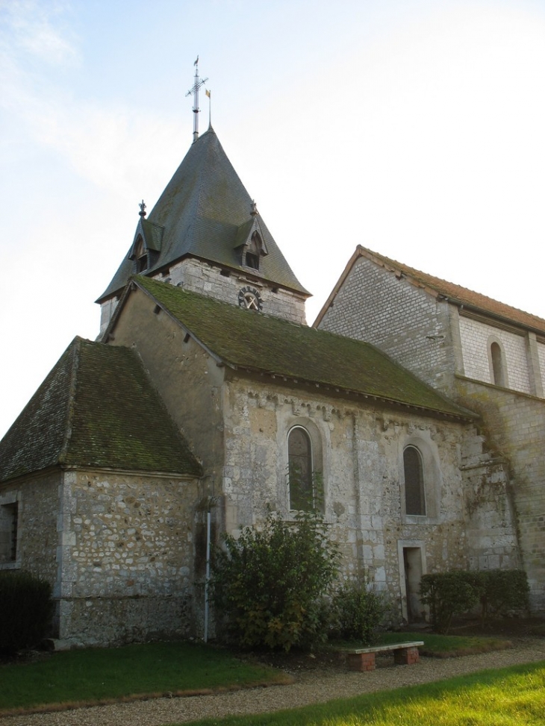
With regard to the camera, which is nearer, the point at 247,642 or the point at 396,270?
the point at 247,642

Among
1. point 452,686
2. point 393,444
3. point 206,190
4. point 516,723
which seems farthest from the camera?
point 206,190

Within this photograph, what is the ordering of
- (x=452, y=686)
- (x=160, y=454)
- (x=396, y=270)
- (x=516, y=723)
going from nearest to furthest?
(x=516, y=723) < (x=452, y=686) < (x=160, y=454) < (x=396, y=270)

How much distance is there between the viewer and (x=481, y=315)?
23297mm

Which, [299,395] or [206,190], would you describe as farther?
[206,190]

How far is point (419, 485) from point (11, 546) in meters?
10.4

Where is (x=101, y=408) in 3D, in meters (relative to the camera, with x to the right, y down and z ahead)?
(-3.83, 1.02, 16.08)

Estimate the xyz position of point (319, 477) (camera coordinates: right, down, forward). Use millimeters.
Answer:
(1024, 2507, 15773)

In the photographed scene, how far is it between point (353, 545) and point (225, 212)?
20.2 m

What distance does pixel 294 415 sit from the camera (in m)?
16.9

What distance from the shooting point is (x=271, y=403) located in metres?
16.5

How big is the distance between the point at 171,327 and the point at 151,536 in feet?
17.6

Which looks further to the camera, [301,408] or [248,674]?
[301,408]

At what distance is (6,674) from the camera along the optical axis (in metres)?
10.9

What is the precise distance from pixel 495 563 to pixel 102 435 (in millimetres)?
10913

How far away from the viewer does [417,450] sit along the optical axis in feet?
64.6

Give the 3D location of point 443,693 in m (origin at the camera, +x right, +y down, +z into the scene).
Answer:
(2.19, 4.24, 9.21)

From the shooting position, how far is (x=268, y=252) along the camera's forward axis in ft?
111

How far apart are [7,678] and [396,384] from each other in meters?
13.1

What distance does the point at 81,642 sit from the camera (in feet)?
43.2

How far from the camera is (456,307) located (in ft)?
74.0

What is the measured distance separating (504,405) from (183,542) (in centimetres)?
997

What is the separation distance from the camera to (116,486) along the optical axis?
1446cm
